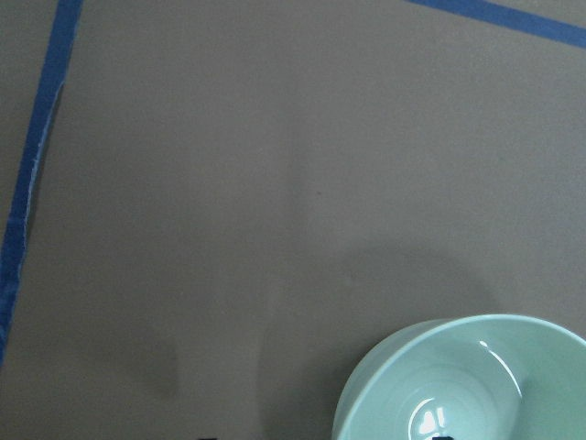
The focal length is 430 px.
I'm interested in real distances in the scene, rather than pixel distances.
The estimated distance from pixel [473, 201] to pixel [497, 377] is 3.1 in.
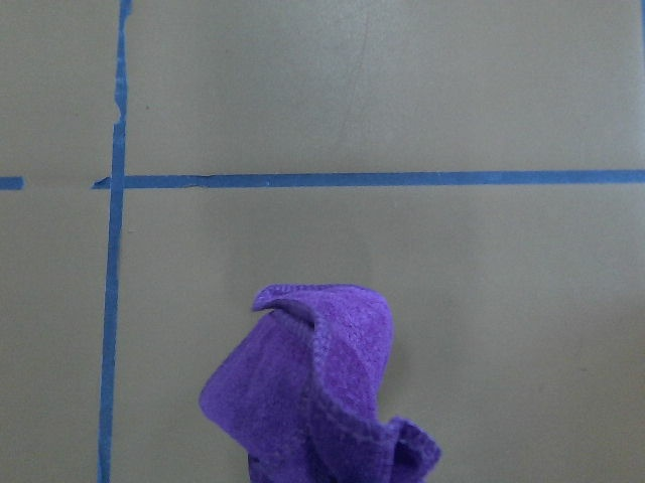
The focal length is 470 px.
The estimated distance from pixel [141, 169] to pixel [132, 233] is 1.9 in.
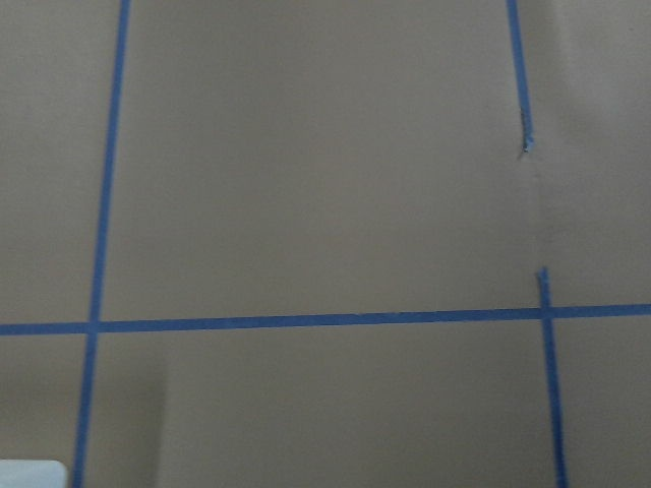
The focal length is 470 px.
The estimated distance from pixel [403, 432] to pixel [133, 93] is 16.0 in.
